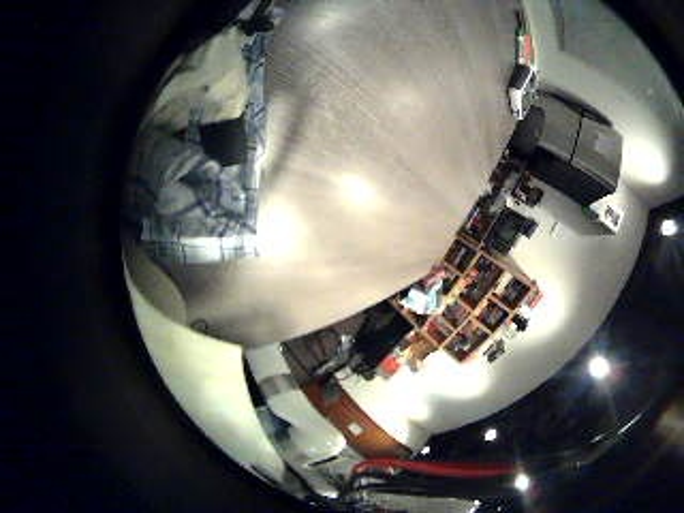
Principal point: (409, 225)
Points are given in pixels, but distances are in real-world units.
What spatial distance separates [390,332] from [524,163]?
2973mm

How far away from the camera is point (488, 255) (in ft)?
5.845

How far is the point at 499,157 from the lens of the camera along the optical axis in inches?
21.60

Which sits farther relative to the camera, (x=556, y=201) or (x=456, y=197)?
(x=556, y=201)

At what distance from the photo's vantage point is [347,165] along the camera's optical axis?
161mm

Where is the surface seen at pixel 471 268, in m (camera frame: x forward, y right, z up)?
(1.897, 0.766, -0.530)

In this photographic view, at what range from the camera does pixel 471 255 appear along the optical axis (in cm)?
208.7

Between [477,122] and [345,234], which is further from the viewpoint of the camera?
[477,122]

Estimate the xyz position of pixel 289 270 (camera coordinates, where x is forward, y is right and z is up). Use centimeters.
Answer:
(16.8, -15.2, -5.6)

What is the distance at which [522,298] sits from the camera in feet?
5.122

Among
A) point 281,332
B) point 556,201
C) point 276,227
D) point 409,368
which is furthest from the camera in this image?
point 409,368

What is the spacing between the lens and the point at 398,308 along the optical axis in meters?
2.292

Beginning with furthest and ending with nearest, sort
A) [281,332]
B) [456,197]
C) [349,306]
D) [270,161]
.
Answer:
[456,197] → [349,306] → [281,332] → [270,161]

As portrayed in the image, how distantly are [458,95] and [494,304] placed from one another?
218.2 centimetres

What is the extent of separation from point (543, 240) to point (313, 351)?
320.0 centimetres

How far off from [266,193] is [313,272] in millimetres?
130

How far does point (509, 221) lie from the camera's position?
168.6 cm

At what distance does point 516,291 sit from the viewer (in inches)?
65.94

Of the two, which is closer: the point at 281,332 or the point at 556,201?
the point at 281,332

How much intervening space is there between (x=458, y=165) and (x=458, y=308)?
2.140 meters

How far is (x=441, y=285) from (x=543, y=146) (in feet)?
5.733

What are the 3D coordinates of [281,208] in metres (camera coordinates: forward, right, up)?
(0.129, -0.125, 0.017)

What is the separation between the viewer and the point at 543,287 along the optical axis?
5.221ft
